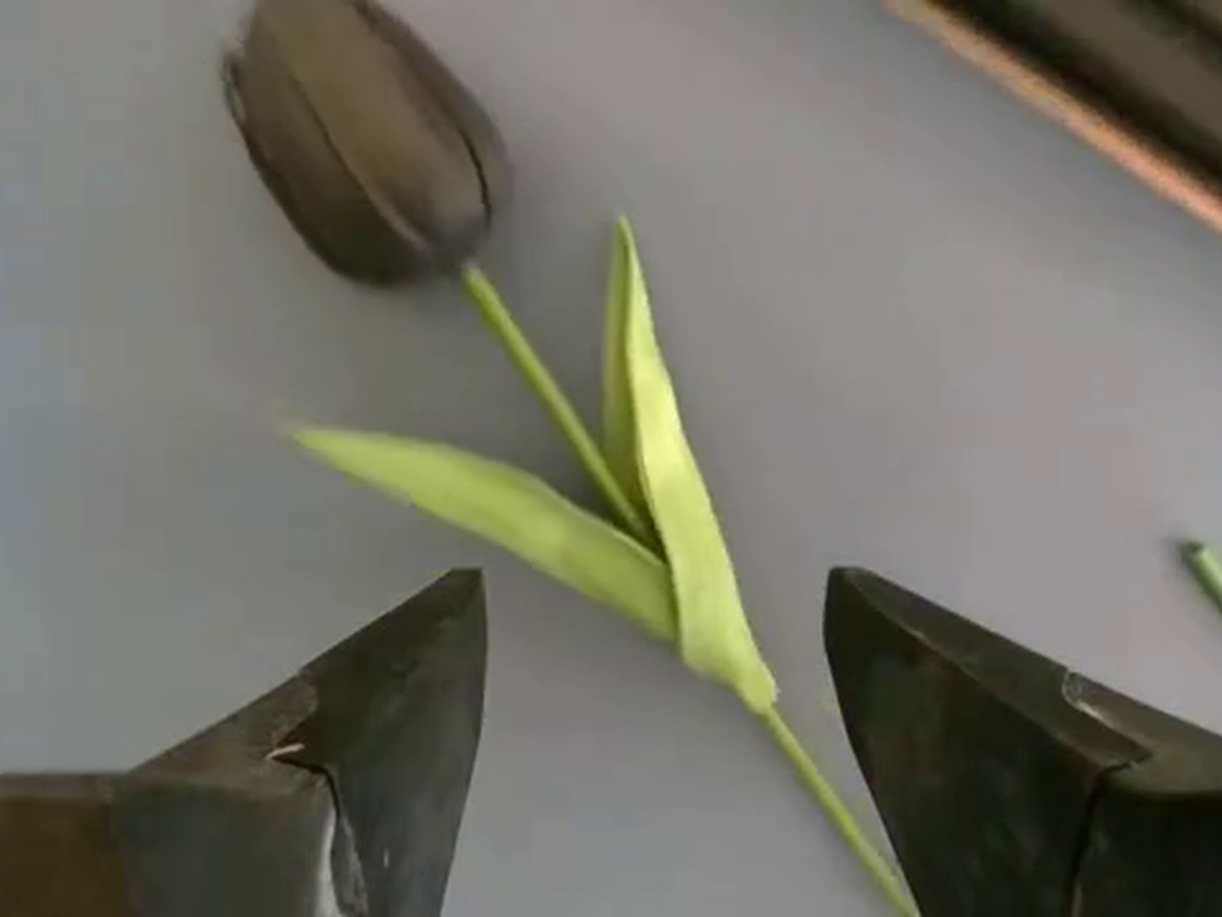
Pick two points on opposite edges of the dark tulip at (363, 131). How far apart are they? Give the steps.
Real size ≈ 3.2 cm
Opposite edges: (280, 207), (438, 64)
Size in pixels = √((438 − 280)² + (207 − 64)²) = 213 px
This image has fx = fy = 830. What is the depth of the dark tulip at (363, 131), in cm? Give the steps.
Distance from the camera = focal length × real size ÷ size in pixels = 830 × 3.2 ÷ 213 = 12.5 cm
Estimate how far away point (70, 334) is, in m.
0.14
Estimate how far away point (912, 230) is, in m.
0.16
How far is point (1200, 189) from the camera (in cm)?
15.8
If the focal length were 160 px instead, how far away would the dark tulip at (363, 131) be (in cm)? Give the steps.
Distance from the camera = focal length × real size ÷ size in pixels = 160 × 3.2 ÷ 213 = 2.4 cm
